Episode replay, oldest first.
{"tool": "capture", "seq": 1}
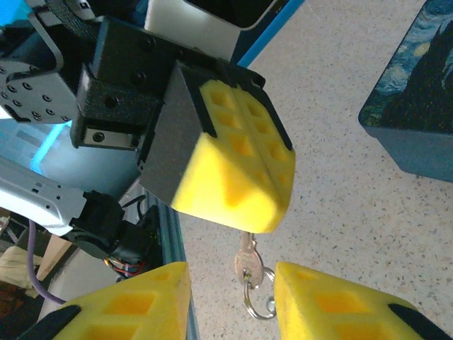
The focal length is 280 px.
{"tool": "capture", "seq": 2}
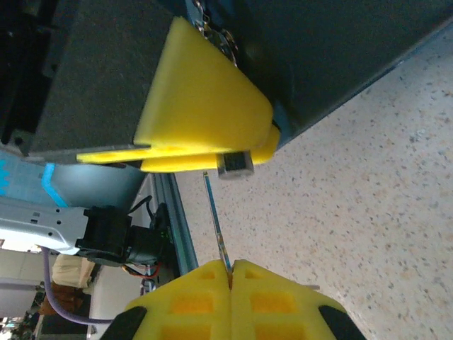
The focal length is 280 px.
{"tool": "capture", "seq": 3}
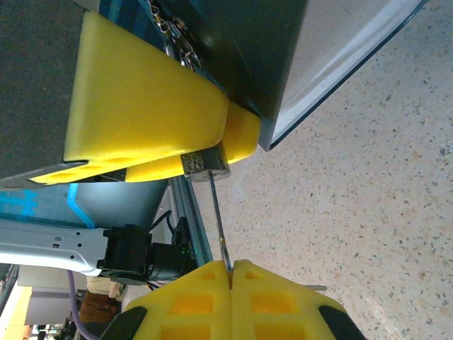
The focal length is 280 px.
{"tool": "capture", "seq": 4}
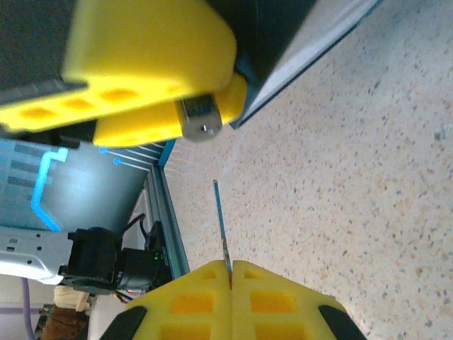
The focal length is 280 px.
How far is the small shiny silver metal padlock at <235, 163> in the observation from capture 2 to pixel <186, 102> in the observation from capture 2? The 3D distance between the small shiny silver metal padlock at <235, 163> in the observation from capture 2 and pixel <186, 102> in the observation from capture 2 comes to 28mm.
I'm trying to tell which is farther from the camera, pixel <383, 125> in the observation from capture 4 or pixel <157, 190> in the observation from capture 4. Measured from the camera, the farther of pixel <383, 125> in the observation from capture 4 and pixel <157, 190> in the observation from capture 4 is pixel <157, 190> in the observation from capture 4.
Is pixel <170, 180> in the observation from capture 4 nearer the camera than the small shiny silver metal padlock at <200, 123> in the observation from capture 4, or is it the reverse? In the comparison between pixel <170, 180> in the observation from capture 4 and the small shiny silver metal padlock at <200, 123> in the observation from capture 4, the closer to the camera is the small shiny silver metal padlock at <200, 123> in the observation from capture 4.
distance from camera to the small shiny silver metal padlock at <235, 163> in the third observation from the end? The photo places the small shiny silver metal padlock at <235, 163> in the third observation from the end at a depth of 93mm.
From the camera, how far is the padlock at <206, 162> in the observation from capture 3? The estimated depth of the padlock at <206, 162> in the observation from capture 3 from the camera is 83mm.
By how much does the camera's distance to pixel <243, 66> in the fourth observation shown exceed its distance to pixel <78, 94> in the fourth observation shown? The difference in camera distance, pixel <243, 66> in the fourth observation shown minus pixel <78, 94> in the fourth observation shown, is 34mm.
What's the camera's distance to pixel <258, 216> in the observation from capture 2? Seen from the camera, pixel <258, 216> in the observation from capture 2 lies at a depth of 315mm.
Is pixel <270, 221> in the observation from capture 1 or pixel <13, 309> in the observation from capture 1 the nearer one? Of pixel <270, 221> in the observation from capture 1 and pixel <13, 309> in the observation from capture 1, the shallower in depth is pixel <270, 221> in the observation from capture 1.
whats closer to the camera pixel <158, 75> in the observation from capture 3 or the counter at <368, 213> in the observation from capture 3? Measured from the camera, the closer of pixel <158, 75> in the observation from capture 3 and the counter at <368, 213> in the observation from capture 3 is pixel <158, 75> in the observation from capture 3.
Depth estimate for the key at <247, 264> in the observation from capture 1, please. The camera sees the key at <247, 264> in the observation from capture 1 at a depth of 112mm.
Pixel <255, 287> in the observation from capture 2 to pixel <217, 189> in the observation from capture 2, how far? Between pixel <255, 287> in the observation from capture 2 and pixel <217, 189> in the observation from capture 2, the distance is 341mm.
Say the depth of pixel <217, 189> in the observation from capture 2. The depth at pixel <217, 189> in the observation from capture 2 is 412mm.
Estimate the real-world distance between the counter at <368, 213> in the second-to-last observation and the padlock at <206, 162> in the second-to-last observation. The segment joining the counter at <368, 213> in the second-to-last observation and the padlock at <206, 162> in the second-to-last observation has a length of 172mm.
